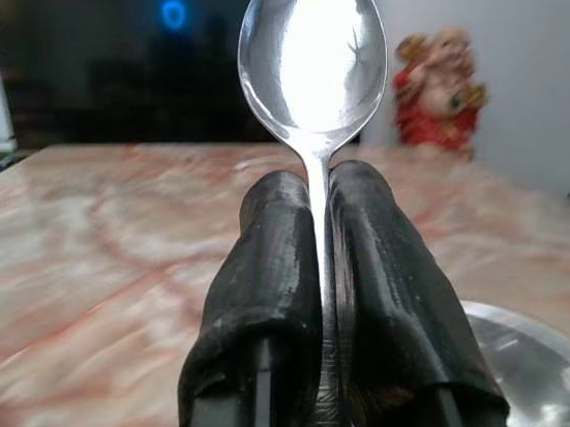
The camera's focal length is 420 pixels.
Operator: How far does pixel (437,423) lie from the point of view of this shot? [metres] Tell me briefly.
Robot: Approximately 0.060 m.
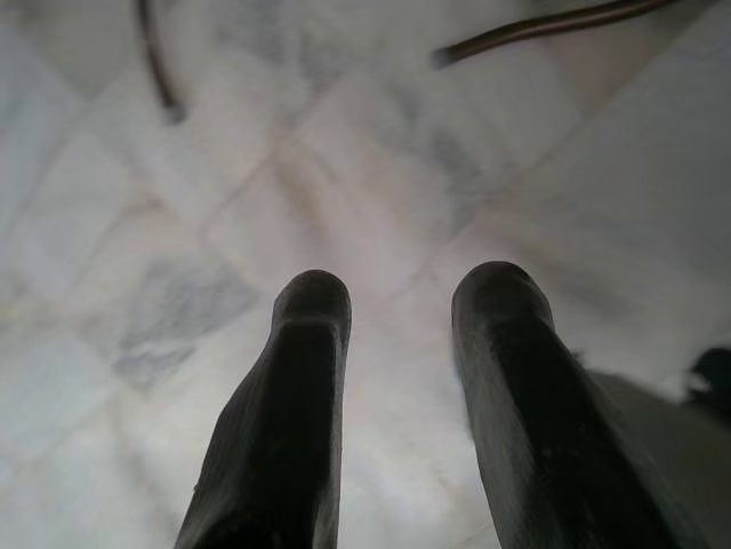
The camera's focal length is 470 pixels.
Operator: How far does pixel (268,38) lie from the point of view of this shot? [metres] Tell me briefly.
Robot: Approximately 0.628 m.
